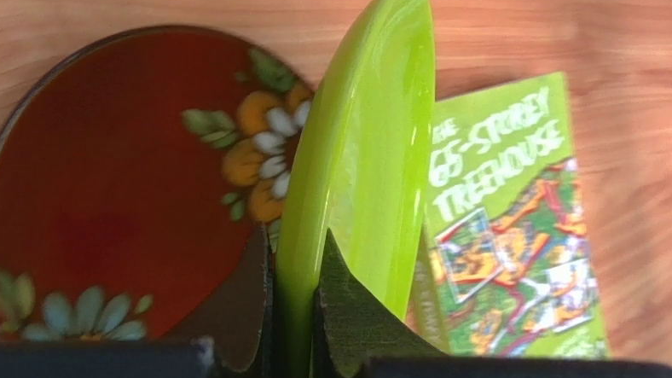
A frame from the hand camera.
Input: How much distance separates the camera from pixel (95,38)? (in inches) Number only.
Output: 8.3
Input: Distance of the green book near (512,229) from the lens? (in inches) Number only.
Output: 12.5
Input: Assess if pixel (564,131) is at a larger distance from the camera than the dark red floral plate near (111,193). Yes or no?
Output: Yes.
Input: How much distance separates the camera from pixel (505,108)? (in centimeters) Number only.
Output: 31.3
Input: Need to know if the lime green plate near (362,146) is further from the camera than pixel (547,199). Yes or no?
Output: No.
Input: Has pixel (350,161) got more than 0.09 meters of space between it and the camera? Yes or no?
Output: Yes.
